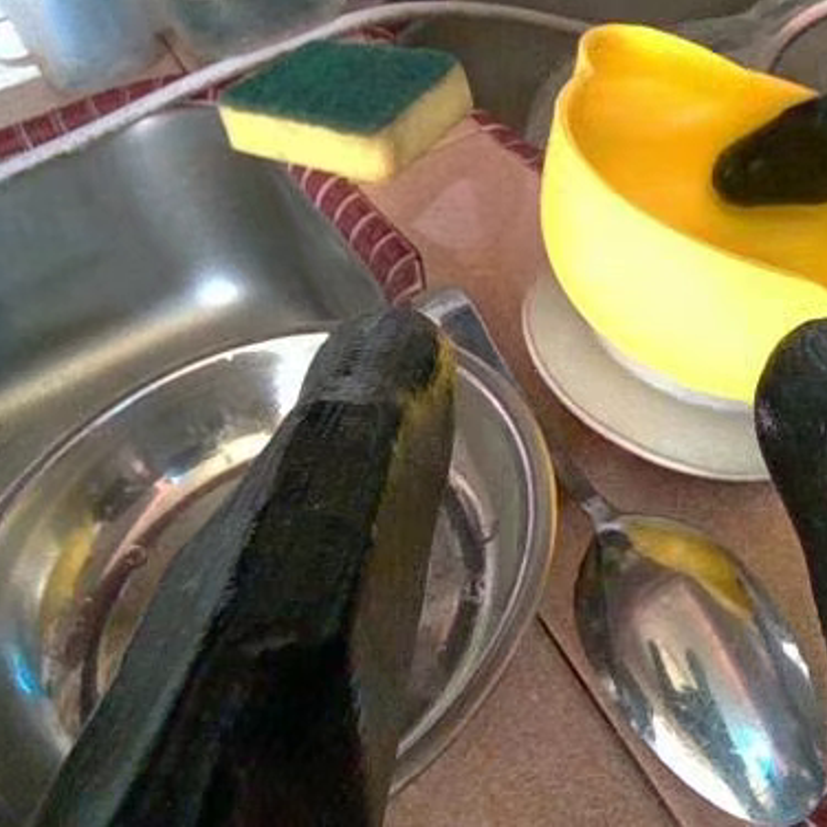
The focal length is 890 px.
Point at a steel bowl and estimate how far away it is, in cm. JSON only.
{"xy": [49, 583], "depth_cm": 22.7}
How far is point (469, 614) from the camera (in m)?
0.211
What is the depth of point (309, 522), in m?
0.065
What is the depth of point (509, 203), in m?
0.355
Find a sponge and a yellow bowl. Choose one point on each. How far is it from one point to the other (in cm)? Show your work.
Sponge: pixel (348, 111), depth ≈ 38.3 cm
Yellow bowl: pixel (696, 282), depth ≈ 19.3 cm
Offset in the image plane ≈ 14.0 cm
Depth offset = 38.3 - 19.3 = 19.0 cm
Straight-line distance = sqrt(offset in the image plane^2 + depth offset^2) = sqrt(14.0^2 + 19.0^2) = 23.6 cm
